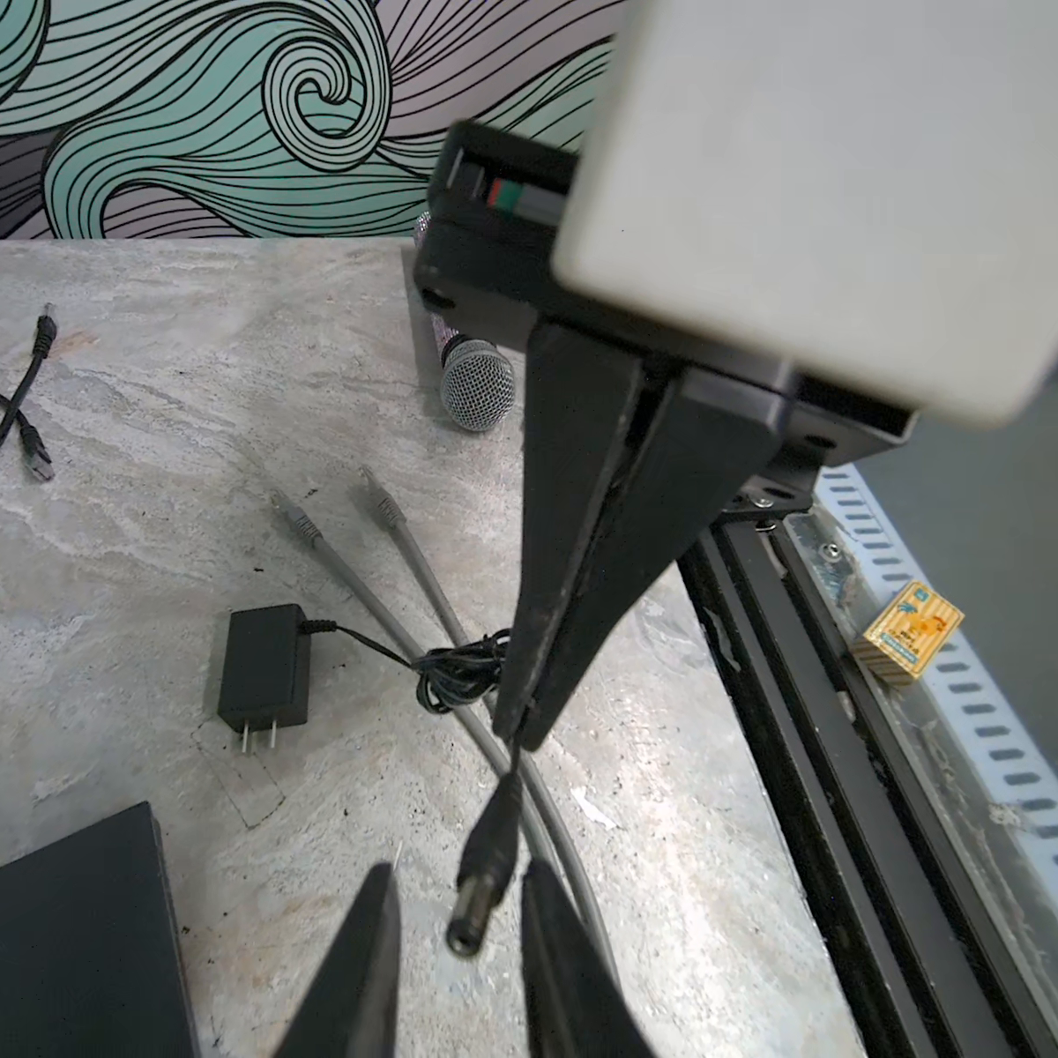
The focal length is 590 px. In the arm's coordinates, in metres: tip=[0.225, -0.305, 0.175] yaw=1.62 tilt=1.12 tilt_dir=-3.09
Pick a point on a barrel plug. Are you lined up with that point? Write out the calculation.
Barrel plug: at (481, 878)
Going straight down, the gripper lands at: (453, 887)
Error right in the picture ≈ 0.004 m
Error up in the picture ≈ -0.001 m
Picture right, in the arm's axes = (cos(yaw), sin(yaw)) = (cos(1.62), sin(1.62)) = (-0.049, 0.999)
Picture up, in the arm's axes = (-sin(yaw), cos(yaw)) = (-0.999, -0.049)
Move = error right × picture right + error up × picture up = 0.004 × (-0.049, 0.999) + (-0.001) × (-0.999, -0.049) = (0.001, 0.004) m
New position = tip + move = (0.225, -0.305) + (0.001, 0.004) = (0.226, -0.301) m
Length of the move = √(0.001² + 0.004²) = 0.004 m
Lined up (within 0.02 m)? 0.004 < 0.02, so yes
